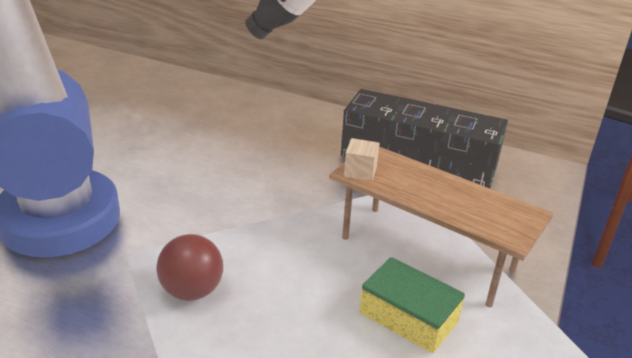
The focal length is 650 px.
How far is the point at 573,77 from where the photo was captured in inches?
40.77

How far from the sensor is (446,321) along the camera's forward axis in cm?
60.9

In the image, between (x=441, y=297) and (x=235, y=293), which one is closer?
(x=441, y=297)

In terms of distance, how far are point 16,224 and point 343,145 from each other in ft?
1.382

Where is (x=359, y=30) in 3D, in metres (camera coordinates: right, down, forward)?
(0.077, -0.263, 1.147)

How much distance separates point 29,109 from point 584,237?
64.47 inches

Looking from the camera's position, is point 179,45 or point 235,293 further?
point 179,45

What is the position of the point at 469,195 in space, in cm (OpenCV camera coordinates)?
(16.3, 1.8, 68.7)

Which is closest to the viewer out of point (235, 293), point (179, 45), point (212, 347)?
point (212, 347)

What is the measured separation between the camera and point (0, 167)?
64.1 centimetres

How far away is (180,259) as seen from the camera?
2.045ft

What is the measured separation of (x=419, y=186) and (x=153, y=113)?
0.469 m

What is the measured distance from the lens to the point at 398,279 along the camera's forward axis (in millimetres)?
643

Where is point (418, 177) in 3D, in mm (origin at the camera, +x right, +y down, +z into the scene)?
(112, -1, 712)

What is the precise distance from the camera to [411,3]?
42.68 inches

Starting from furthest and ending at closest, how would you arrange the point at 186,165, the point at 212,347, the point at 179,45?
the point at 179,45
the point at 186,165
the point at 212,347

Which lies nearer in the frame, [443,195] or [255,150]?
[443,195]

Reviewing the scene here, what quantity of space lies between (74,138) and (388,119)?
15.46 inches

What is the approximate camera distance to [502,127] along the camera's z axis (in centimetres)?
84.3

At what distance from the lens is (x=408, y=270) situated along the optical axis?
2.147ft

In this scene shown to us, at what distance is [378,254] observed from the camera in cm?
73.3

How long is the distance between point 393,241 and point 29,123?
40.8 cm

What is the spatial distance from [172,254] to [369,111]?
35.5 cm
